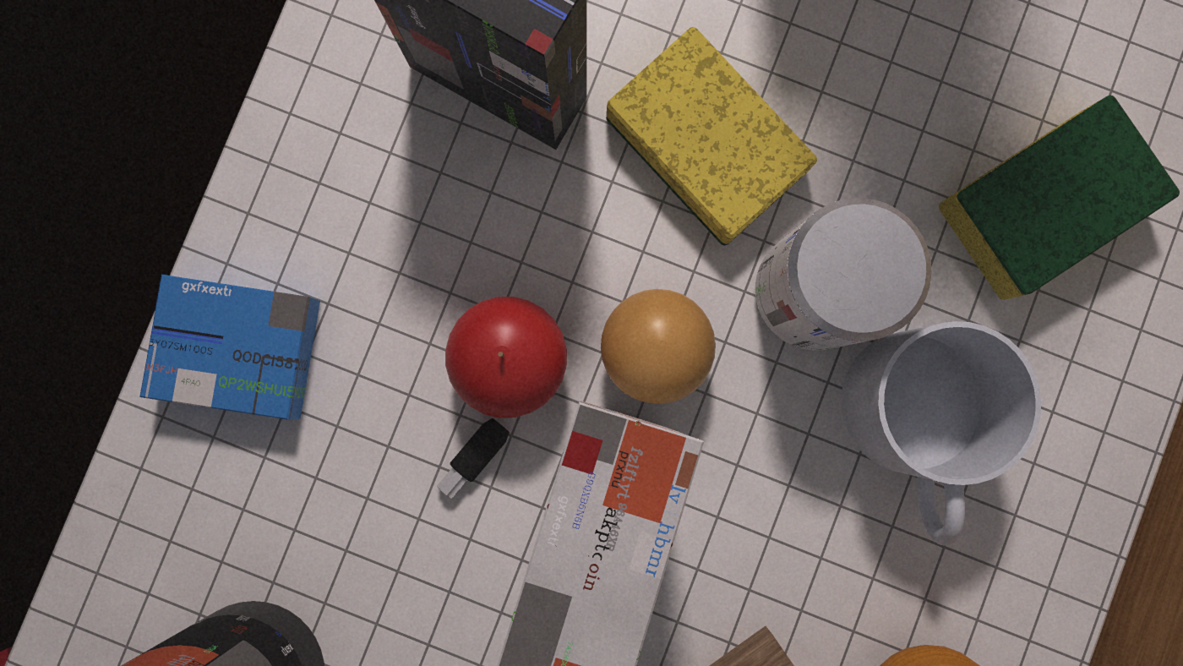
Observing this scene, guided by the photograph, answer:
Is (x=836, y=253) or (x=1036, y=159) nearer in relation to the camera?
(x=836, y=253)

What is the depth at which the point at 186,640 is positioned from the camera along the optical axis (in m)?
0.516

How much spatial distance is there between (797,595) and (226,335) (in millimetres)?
374

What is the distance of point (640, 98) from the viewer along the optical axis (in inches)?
23.82

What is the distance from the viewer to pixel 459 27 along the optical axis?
49.1 cm

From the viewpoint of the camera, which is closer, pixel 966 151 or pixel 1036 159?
pixel 1036 159

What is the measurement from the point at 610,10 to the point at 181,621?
458 mm

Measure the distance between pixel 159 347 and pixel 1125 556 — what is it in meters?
0.592

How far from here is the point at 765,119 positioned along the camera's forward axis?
605 mm

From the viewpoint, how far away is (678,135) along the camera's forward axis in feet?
1.981

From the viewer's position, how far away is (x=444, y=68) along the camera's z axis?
591 millimetres

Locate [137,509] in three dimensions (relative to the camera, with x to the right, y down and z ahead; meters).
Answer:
(-0.276, 0.107, 0.619)

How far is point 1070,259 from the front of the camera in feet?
1.945

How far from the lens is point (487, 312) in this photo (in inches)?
22.52

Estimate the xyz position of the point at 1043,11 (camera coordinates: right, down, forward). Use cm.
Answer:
(28.4, -20.2, 64.2)

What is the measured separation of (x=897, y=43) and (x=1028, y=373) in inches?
8.96

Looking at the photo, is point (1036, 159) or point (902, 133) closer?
point (1036, 159)
